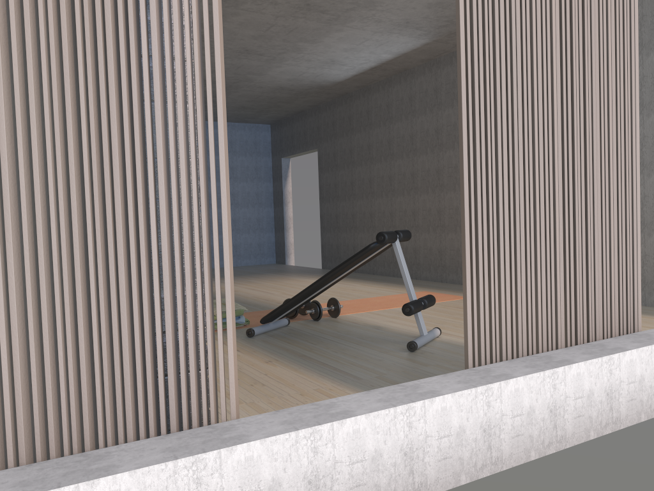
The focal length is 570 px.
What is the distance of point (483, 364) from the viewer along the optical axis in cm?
218

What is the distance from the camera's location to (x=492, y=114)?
2.18 m

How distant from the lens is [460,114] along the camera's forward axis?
2.14 metres

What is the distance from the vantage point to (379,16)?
5.45 meters

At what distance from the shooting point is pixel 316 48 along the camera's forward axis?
6395 mm

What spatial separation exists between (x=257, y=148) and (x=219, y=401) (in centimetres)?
891

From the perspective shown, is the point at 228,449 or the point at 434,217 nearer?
the point at 228,449

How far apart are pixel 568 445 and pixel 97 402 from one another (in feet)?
5.49

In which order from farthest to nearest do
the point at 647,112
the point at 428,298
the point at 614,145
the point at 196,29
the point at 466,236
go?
the point at 647,112
the point at 428,298
the point at 614,145
the point at 466,236
the point at 196,29

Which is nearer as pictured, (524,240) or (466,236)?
(466,236)

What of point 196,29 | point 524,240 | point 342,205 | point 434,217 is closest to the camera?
point 196,29

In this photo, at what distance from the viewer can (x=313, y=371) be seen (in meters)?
3.15

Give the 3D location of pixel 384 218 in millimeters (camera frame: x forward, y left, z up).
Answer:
(8074, -824, 378)

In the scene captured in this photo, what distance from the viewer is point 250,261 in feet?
36.5

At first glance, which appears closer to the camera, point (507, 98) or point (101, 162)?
point (101, 162)

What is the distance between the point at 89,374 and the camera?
4.90 feet

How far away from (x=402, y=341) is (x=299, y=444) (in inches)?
91.7

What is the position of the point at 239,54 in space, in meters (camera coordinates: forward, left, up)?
(6.48, 1.00, 2.19)

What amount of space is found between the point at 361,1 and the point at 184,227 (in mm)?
4113

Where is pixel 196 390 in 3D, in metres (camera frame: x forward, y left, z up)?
(1.63, 0.38, -0.42)

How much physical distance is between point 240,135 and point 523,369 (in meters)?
9.56

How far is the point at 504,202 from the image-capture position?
87.7 inches

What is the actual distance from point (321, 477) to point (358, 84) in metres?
7.23
